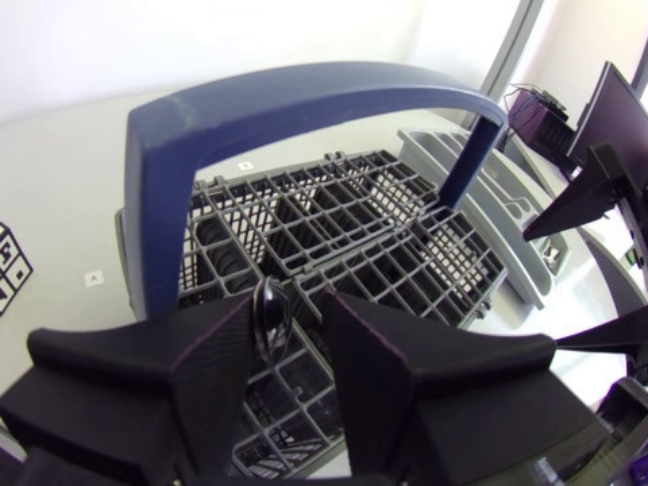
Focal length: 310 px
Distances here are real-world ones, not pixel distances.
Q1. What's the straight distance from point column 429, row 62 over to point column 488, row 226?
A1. About 745 mm

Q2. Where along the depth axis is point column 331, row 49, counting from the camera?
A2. About 620 mm

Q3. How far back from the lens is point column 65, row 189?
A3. About 254 mm

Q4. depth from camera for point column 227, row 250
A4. About 141 mm

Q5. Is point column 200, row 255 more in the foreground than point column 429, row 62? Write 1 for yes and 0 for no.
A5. 1

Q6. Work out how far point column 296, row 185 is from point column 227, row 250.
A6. About 65 mm

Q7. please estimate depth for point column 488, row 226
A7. About 386 mm

